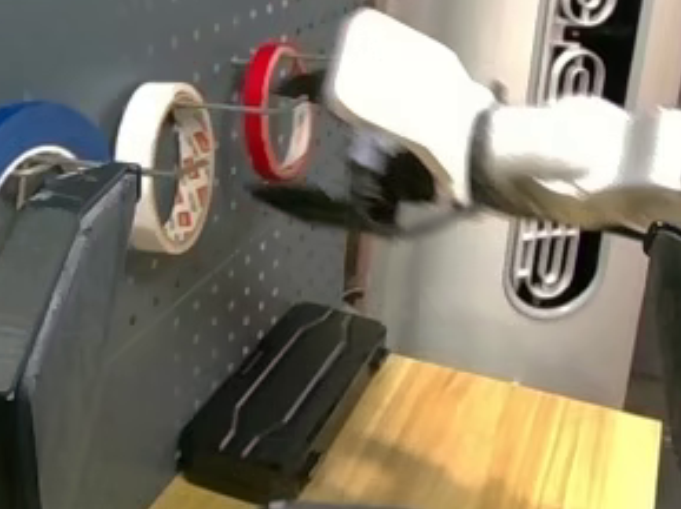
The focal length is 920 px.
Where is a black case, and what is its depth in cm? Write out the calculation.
Pixel: (258, 439)
Endpoints: (236, 371), (334, 432)
Size in pixels = √((334 - 236)² + (432 - 371)²) = 115 px
Real size ≈ 7.8 cm
Distance = focal length · real size / size in pixels = 920 · 7.8 / 115 = 62.4 cm
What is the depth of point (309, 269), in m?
0.73
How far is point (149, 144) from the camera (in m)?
0.45
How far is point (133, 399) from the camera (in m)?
0.51
